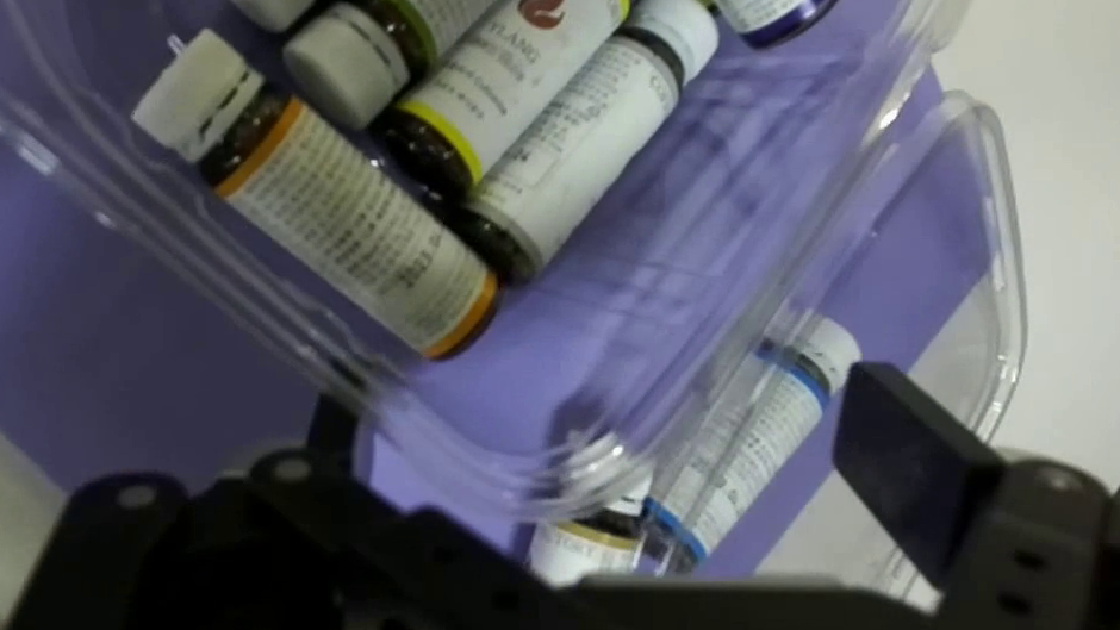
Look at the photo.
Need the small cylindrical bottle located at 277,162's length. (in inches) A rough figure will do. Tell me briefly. The actual length of the small cylindrical bottle located at 277,162 is close to 3 in.
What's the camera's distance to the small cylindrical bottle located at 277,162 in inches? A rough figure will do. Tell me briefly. From the lens, the small cylindrical bottle located at 277,162 is about 6 in away.
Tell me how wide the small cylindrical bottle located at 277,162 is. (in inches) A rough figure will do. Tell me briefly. The width across the small cylindrical bottle located at 277,162 works out to 1 in.
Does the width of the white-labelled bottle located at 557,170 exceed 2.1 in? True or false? False
